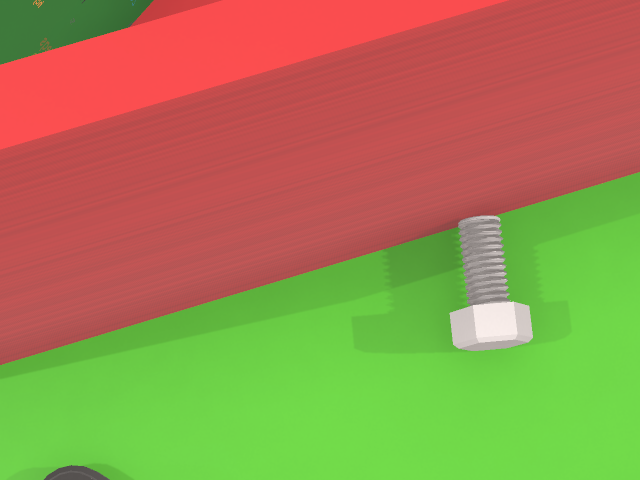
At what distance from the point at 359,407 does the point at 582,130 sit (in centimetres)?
10.3

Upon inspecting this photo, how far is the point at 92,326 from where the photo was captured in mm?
367

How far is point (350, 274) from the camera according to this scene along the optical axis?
384 millimetres

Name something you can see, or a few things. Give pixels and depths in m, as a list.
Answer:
- bolt (487,292): 0.368 m

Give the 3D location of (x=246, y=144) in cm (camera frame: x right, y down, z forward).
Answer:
(-1.3, -1.7, 25.2)

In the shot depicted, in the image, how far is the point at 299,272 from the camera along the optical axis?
0.381m

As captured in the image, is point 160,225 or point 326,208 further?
point 326,208

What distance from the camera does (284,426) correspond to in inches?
14.76

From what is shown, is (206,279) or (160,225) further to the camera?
(206,279)

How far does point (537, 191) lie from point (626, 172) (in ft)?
0.098

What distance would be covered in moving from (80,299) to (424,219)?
0.305 feet

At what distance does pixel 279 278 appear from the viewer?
380 mm

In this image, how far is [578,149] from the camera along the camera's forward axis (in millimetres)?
338

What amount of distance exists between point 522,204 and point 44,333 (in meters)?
0.135

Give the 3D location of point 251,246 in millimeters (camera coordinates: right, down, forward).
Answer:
(-17, 2, 332)

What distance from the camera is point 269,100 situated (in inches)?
9.13

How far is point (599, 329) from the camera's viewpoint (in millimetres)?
380

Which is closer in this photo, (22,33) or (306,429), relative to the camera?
(22,33)
